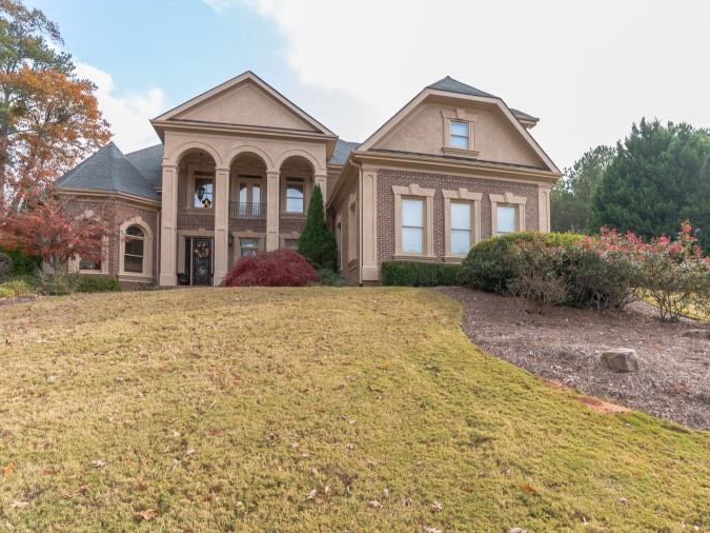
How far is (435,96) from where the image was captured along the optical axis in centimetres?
1555

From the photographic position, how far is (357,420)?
4.51 m

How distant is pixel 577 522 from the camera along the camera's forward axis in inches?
117

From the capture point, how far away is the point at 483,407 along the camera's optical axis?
4820 mm

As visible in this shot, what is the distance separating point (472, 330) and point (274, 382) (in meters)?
4.00

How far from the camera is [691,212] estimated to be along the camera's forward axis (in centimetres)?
2312

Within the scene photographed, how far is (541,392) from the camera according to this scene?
17.3 feet

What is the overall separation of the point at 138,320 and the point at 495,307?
706 centimetres

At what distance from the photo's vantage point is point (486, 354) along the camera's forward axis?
6.62m

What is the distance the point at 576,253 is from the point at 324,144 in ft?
41.4

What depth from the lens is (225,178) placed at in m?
19.1

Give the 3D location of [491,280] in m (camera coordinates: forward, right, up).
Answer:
(11.27, 3.49, -0.37)

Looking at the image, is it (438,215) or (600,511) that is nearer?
(600,511)

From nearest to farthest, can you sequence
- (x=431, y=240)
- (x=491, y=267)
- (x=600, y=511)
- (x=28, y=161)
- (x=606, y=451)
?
(x=600, y=511)
(x=606, y=451)
(x=491, y=267)
(x=431, y=240)
(x=28, y=161)

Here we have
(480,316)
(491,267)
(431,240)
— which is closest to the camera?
(480,316)

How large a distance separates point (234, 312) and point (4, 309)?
5.02 m

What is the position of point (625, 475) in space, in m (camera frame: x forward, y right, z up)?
(3.59, 2.31, -1.78)

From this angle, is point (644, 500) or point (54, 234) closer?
point (644, 500)

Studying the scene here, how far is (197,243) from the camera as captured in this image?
69.8 ft

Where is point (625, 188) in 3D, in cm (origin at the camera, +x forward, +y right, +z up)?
(2518, 1551, 447)

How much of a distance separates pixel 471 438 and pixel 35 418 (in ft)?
14.0

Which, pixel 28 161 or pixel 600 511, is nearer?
pixel 600 511

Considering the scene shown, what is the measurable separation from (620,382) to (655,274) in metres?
4.64
